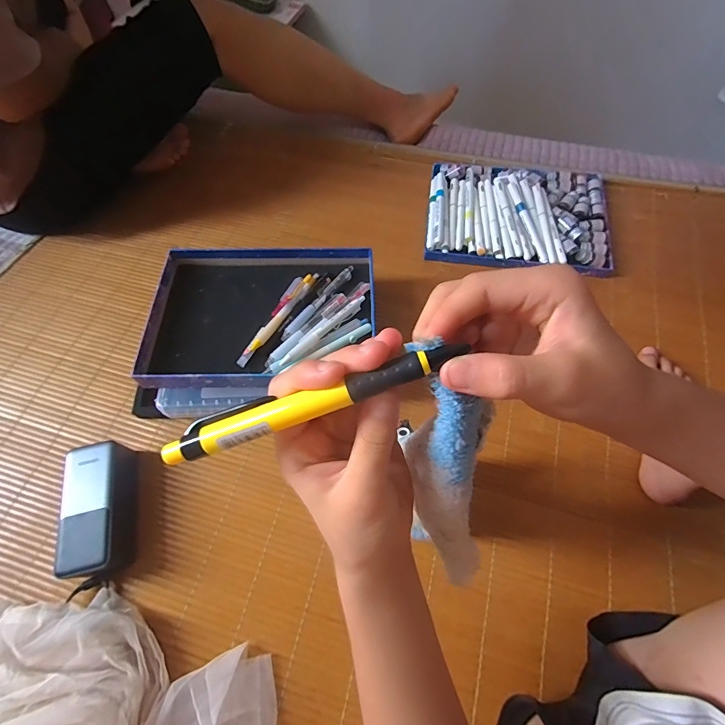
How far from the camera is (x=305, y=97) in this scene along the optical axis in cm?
67.5

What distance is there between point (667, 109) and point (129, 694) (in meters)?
1.428

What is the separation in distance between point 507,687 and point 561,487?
0.204 metres

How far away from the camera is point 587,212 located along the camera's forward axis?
0.585 meters

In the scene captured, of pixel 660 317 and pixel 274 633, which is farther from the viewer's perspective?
pixel 660 317

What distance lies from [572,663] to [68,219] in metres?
0.956

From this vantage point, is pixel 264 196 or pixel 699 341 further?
pixel 264 196

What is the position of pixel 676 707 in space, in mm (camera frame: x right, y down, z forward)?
(198, 218, 240)

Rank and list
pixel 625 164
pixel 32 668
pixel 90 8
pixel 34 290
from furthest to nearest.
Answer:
pixel 90 8, pixel 625 164, pixel 34 290, pixel 32 668

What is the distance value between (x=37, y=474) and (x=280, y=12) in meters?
1.301

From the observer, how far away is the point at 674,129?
0.924 m

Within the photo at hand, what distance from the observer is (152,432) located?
47.2 cm

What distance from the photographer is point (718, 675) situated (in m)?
0.243

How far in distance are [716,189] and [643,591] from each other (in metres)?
0.612

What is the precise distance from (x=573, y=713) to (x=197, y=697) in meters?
0.324

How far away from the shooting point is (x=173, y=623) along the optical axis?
1.278 feet

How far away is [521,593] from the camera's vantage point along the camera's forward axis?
1.286 feet

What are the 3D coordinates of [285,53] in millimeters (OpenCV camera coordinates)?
(-127, -511, 628)

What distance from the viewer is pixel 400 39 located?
4.133 ft

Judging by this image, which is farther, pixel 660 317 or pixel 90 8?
pixel 90 8

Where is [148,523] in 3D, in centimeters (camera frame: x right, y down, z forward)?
(-23.8, 17.9, 42.2)

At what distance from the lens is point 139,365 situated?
423 millimetres

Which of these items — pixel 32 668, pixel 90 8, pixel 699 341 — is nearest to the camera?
pixel 32 668
